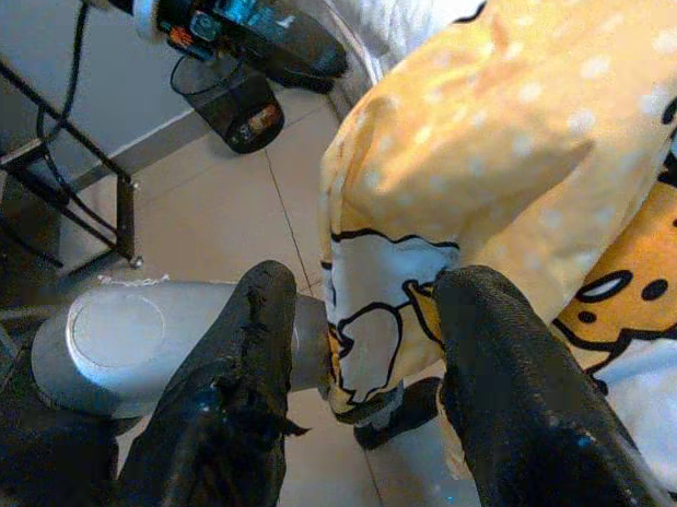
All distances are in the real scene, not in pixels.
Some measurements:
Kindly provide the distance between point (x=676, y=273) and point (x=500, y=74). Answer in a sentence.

I'd say 12.3 cm.

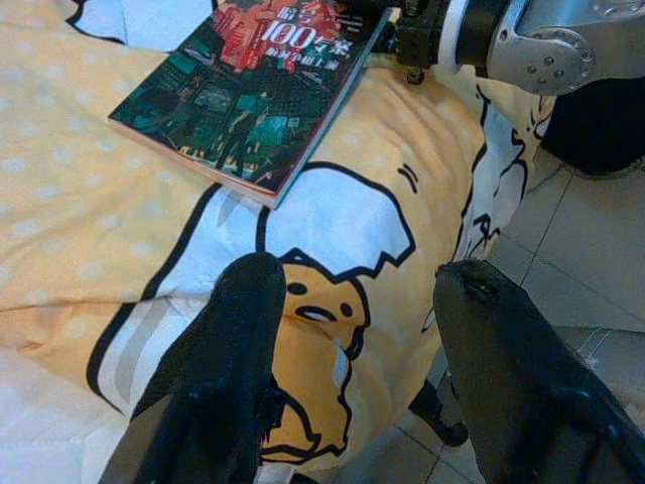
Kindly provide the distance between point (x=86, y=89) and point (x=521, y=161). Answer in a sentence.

I'd say 40.9 cm.

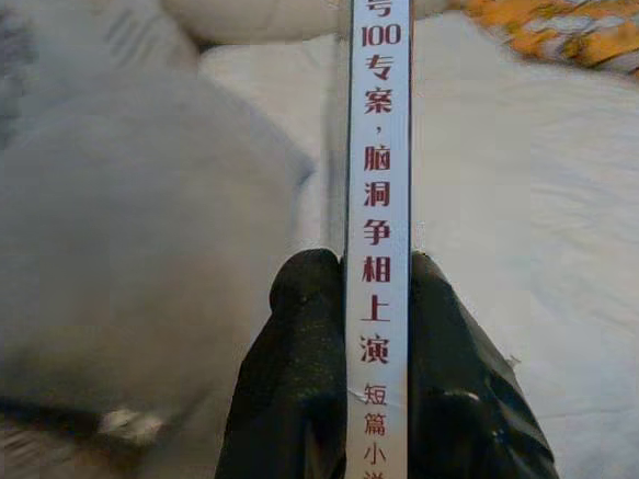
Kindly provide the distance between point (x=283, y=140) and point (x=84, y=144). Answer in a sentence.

I'd say 23.6 cm.

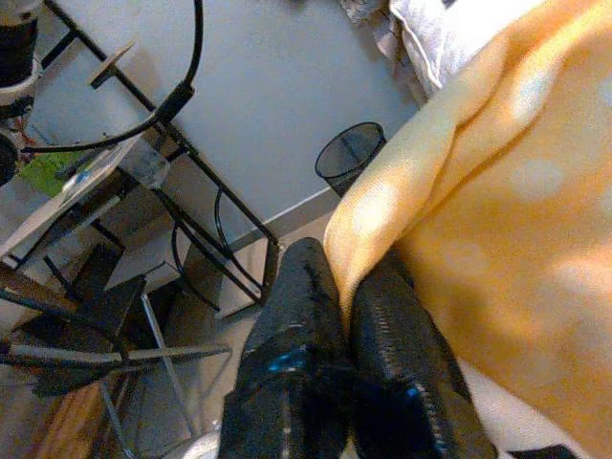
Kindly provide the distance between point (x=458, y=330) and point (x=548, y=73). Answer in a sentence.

I'd say 5.8 cm.

